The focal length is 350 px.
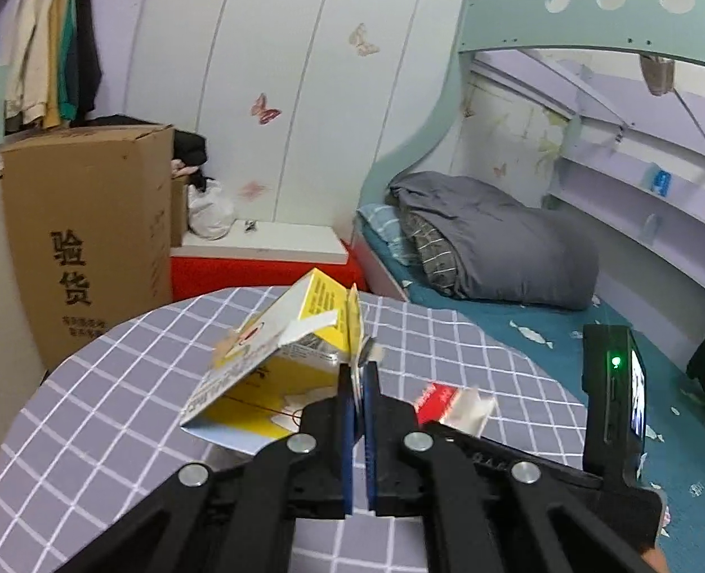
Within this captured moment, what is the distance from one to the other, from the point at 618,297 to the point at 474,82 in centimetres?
128.3

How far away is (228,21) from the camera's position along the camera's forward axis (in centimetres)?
101.1

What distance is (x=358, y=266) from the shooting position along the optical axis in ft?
4.832

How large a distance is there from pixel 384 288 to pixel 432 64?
104.3 cm

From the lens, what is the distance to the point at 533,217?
1220 millimetres

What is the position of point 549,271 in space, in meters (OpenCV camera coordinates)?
(0.725, -0.054, 1.127)

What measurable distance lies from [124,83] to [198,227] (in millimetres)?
703

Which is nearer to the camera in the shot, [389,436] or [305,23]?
[389,436]

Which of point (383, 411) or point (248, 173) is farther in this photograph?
point (248, 173)

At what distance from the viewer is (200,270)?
46.27 inches

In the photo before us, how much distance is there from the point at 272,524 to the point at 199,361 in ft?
0.858

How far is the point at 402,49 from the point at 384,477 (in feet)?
5.296

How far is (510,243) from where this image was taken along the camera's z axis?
1.090 m

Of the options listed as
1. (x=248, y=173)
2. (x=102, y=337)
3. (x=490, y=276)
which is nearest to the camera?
(x=102, y=337)

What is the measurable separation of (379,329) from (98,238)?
2.405ft

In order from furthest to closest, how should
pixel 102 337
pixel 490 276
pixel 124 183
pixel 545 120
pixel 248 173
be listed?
pixel 545 120 > pixel 248 173 > pixel 490 276 > pixel 124 183 > pixel 102 337

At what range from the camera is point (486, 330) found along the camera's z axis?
980mm

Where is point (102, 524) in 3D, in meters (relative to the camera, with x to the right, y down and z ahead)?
(-0.151, 0.144, 0.129)

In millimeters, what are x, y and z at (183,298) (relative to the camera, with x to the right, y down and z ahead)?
(-640, 45, 1206)

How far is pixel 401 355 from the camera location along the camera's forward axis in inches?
13.89

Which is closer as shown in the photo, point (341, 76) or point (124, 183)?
point (124, 183)

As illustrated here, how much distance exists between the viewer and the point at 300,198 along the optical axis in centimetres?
149.9

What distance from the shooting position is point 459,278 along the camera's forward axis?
3.472ft
